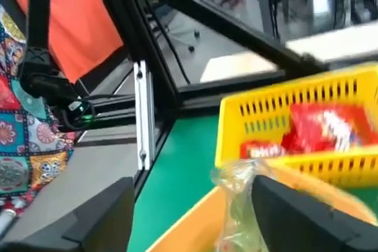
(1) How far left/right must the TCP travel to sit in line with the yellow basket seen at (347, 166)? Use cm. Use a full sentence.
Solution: The left-right offset of the yellow basket seen at (347, 166) with respect to the end effector is 13.1 cm right.
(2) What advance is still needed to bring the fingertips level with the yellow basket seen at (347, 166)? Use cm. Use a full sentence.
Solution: Only counting the approach direction, the yellow basket seen at (347, 166) is forward of the fingertip plane by 9.1 cm.
